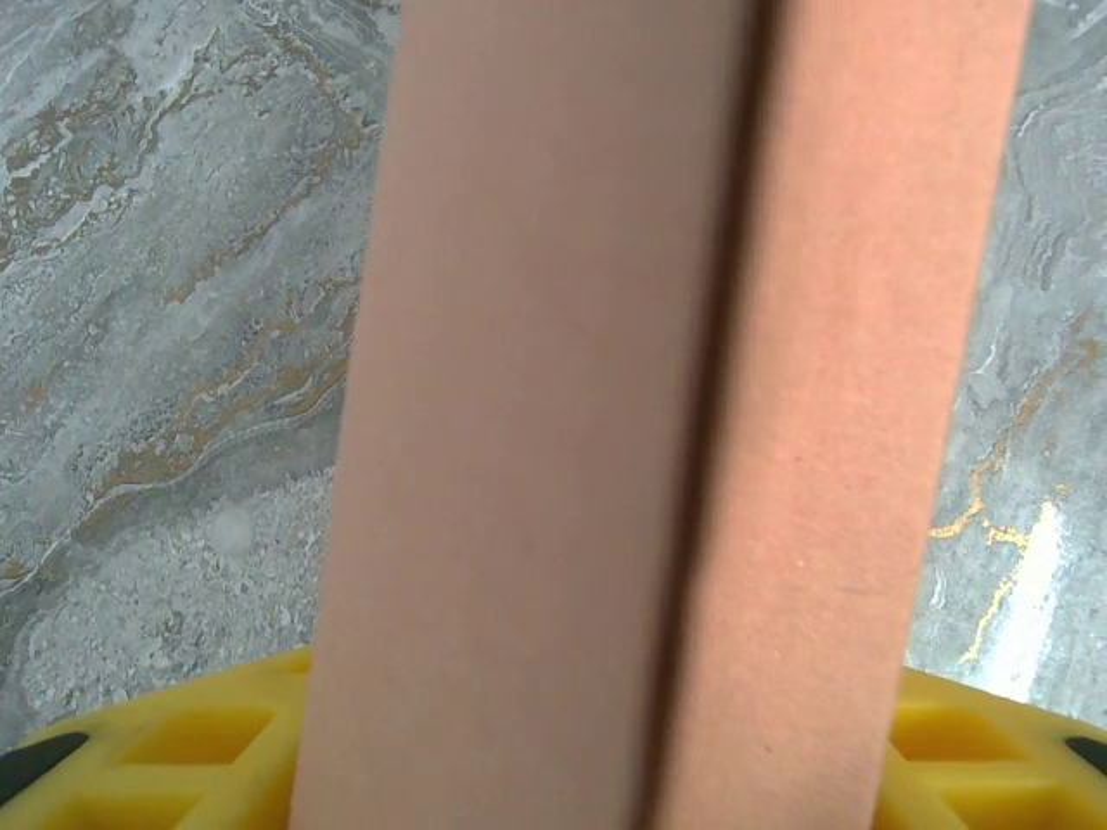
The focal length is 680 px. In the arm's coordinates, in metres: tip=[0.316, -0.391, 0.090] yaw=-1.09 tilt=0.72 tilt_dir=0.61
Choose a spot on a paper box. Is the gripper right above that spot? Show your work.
Paper box: pixel (675, 398)
Where the gripper would land: (571, 671)
Offset right in the image ≈ 0.013 m
Offset up in the image ≈ 0.023 m
Image right, in the arm's axes = (cos(yaw), sin(yaw)) = (cos(-1.09), sin(-1.09)) = (0.462, -0.887)
Image up, in the arm's axes = (-sin(yaw), cos(yaw)) = (0.887, 0.462)
Move = offset right * image right + offset up * image up = 0.013 * (0.462, -0.887) + 0.023 * (0.887, 0.462) = (0.026, -0.001) m
Target = tip + move = (0.316, -0.391) + (0.026, -0.001) = (0.342, -0.392) m
Length of the move = sqrt(0.026^2 + (-0.001)^2) = 0.026 m
Lined up (within 0.02 m)? 0.026 >= 0.02, so no
